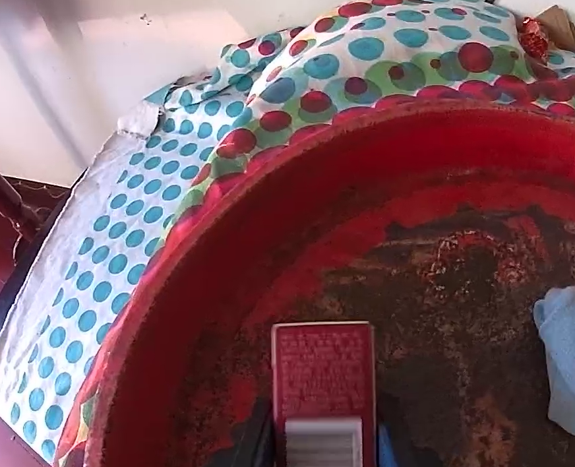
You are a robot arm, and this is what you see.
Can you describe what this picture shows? A small dark red box is in front of a worn, stained round red basin with a light blue item at its right, set on a cloth with colorful dots.
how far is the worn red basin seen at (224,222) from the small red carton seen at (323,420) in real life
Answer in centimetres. 8.8 cm
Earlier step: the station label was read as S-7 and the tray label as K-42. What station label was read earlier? The station label was S-7.
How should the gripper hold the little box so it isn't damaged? Gently, by its sides, without squeezing hard.
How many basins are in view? There is one basin.
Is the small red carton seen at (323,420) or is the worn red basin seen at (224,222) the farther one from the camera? The worn red basin
